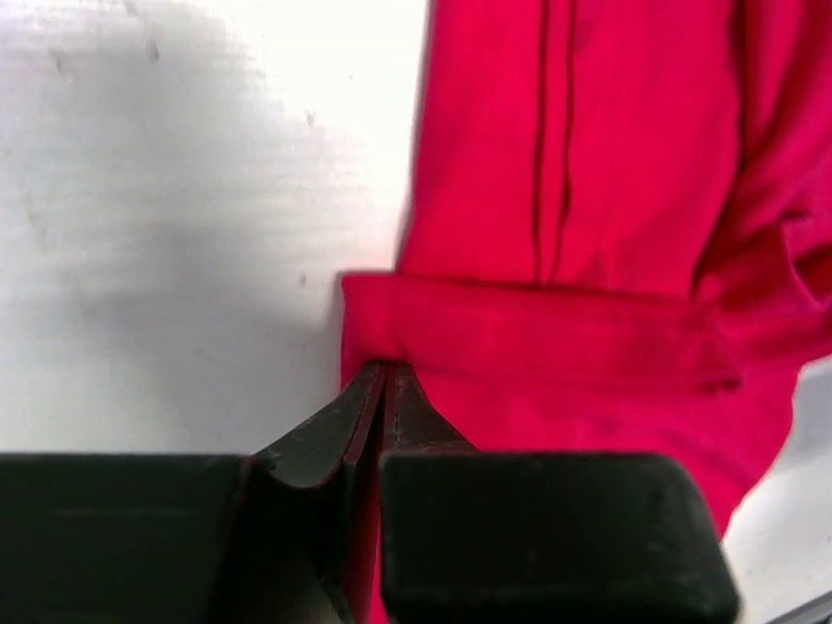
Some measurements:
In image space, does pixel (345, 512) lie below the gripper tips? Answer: yes
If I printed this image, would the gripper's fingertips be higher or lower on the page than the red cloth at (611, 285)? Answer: lower
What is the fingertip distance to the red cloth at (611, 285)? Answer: 0.083 m
